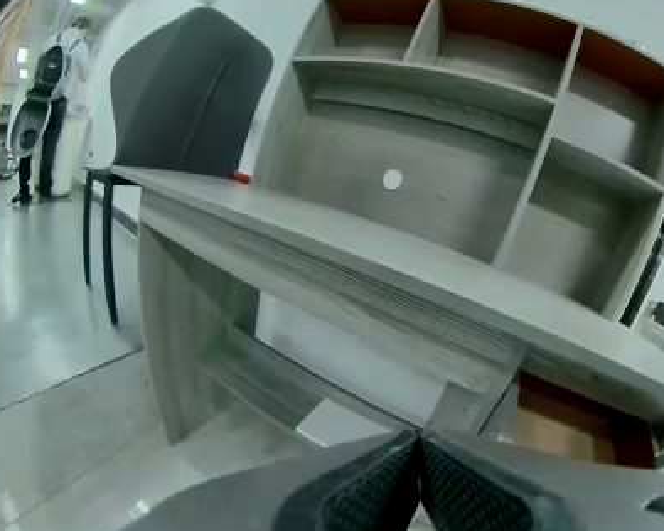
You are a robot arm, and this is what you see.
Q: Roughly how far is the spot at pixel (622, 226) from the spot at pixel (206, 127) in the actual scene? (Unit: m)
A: 1.003
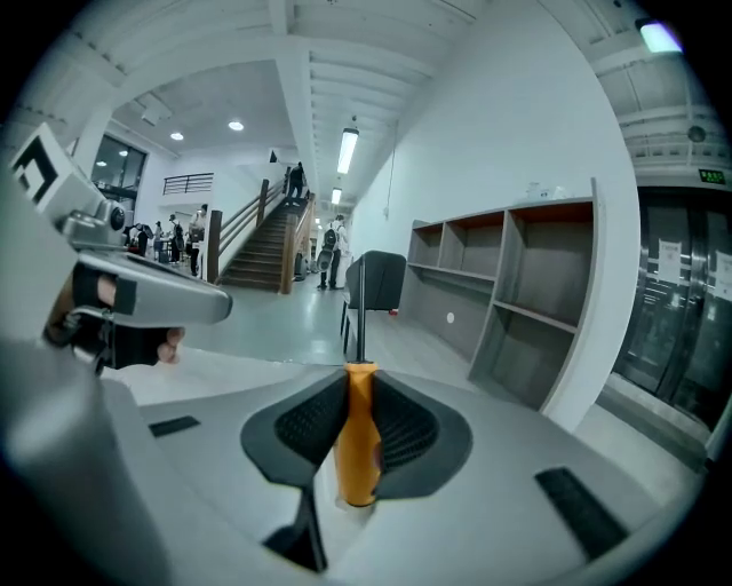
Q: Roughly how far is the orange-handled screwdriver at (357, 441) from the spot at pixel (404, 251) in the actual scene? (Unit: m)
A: 1.394
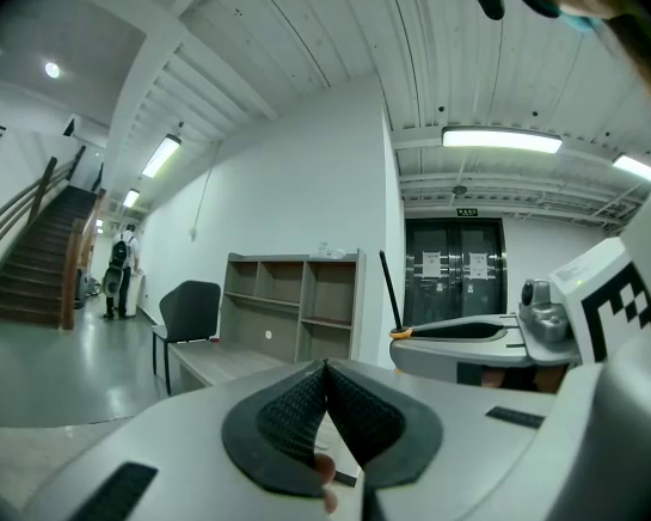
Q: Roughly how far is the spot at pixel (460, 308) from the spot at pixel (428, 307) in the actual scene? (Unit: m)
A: 0.593
